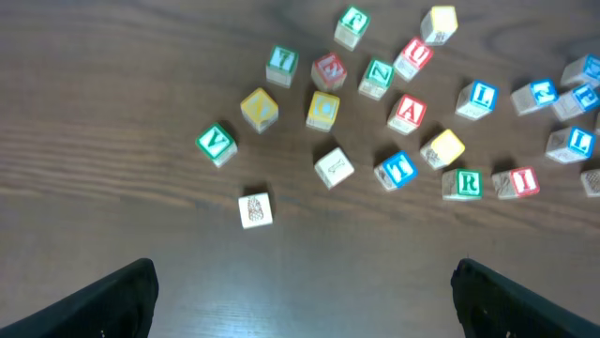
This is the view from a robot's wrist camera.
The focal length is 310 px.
Query: Is the red-lettered cube seen at <409, 109> inside 8 in of the manipulator's finger tips? Format: JSON
Result: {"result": false}
